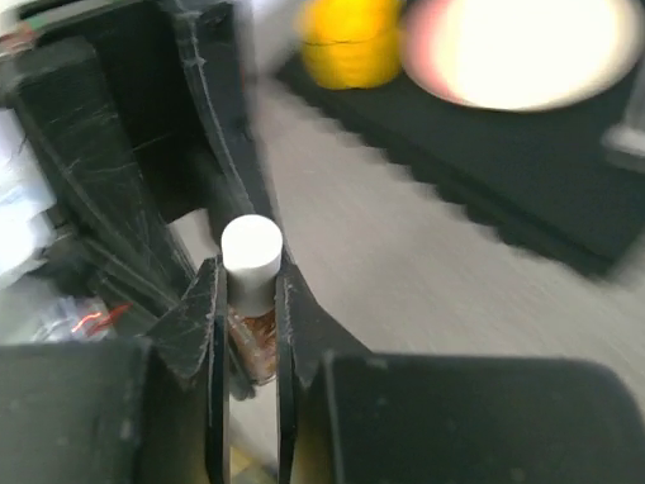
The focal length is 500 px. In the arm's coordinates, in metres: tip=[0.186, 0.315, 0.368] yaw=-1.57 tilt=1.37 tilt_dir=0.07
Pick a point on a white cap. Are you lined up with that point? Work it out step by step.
White cap: at (252, 242)
Where the gripper would land if lowered straight down: (257, 273)
Offset right in the image: about 0.007 m
Offset up in the image: about 0.000 m
Image right, in the arm's axes = (cos(yaw), sin(yaw)) = (cos(-1.57), sin(-1.57)) = (0.001, -1.000)
Image up, in the arm's axes = (-sin(yaw), cos(yaw)) = (1.000, 0.001)
Move = offset right * image right + offset up * image up = 0.007 * (0.001, -1.000) + 0.000 * (1.000, 0.001) = (0.000, -0.007) m
Goal = tip + move = (0.186, 0.315) + (0.000, -0.007) = (0.186, 0.308) m
Distance to move = sqrt(0.000^2 + (-0.007)^2) = 0.007 m
Lined up (within 0.02 m)? 0.007 < 0.02, so yes
